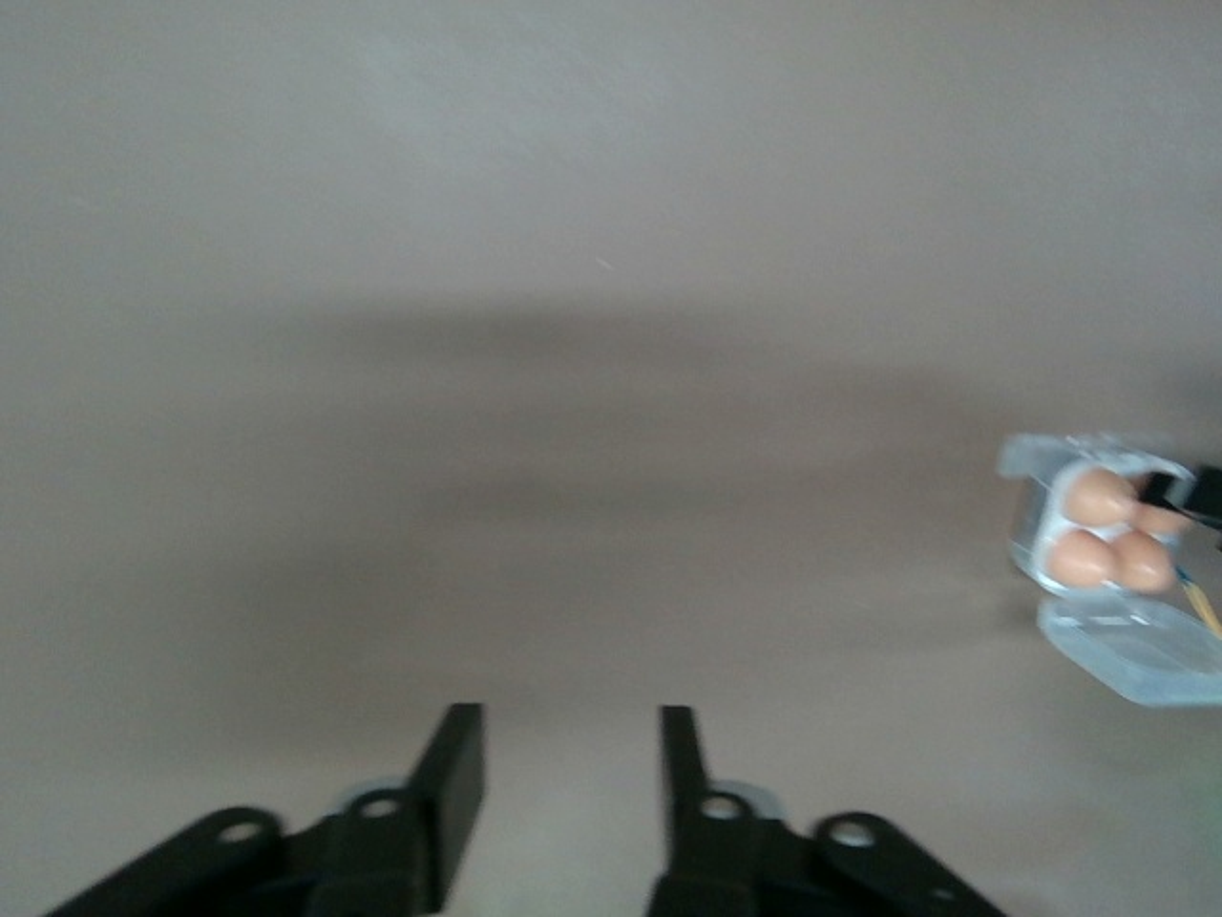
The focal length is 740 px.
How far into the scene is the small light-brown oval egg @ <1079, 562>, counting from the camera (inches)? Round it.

20 inches

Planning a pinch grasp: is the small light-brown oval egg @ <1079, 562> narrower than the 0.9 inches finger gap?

No

